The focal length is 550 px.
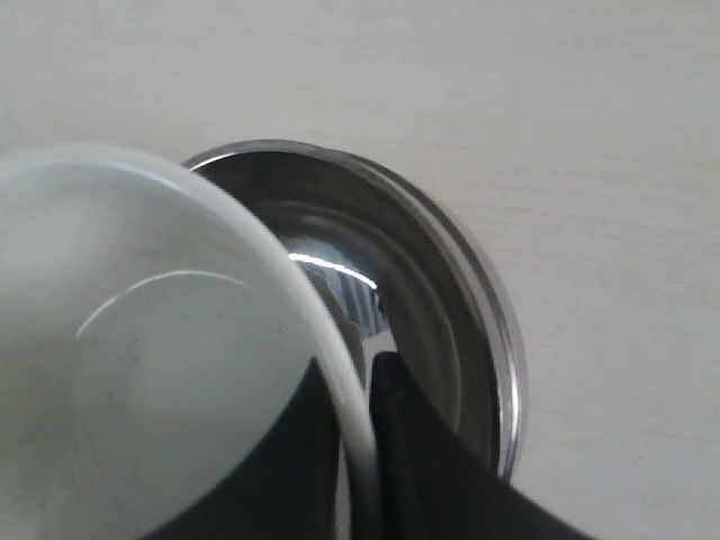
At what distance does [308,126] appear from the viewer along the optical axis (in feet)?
0.805

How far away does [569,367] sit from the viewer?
0.192 meters

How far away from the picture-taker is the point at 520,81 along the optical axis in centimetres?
20.6

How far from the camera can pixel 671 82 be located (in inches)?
7.25

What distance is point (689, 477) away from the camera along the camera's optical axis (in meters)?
0.175

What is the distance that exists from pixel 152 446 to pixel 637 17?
0.202 meters

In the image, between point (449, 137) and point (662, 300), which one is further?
point (449, 137)

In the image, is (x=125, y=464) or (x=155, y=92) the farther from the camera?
(x=155, y=92)

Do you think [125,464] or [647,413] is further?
[647,413]

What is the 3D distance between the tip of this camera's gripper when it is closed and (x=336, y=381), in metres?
0.021

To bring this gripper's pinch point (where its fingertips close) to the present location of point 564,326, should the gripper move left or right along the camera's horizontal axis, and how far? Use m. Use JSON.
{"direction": "right", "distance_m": 0.072}

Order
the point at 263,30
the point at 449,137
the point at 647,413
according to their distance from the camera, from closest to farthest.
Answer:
the point at 647,413, the point at 449,137, the point at 263,30

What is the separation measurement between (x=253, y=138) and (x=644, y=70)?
0.529 feet

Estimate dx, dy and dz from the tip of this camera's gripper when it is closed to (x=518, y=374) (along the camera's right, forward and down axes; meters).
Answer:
(0.057, 0.079, 0.013)

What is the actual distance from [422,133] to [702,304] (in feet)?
0.373

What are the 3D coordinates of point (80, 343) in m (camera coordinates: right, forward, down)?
(-0.075, 0.152, 0.026)

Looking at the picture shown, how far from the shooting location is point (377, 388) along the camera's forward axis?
9.9cm

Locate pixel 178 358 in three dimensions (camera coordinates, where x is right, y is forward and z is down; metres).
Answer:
(-0.047, 0.147, 0.029)

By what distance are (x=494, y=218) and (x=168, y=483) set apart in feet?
0.452

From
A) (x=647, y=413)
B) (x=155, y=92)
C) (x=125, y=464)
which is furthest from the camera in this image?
(x=155, y=92)

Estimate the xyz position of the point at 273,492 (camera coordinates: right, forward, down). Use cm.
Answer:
(-1.0, 6.8, 3.0)

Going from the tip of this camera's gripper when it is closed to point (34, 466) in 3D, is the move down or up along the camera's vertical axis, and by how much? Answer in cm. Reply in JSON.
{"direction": "down", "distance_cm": 2.4}

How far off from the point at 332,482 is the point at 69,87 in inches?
12.54

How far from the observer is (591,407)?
0.618 feet

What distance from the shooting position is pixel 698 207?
178 millimetres

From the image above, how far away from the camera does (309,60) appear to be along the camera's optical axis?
247mm

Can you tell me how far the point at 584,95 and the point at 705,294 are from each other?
0.253ft
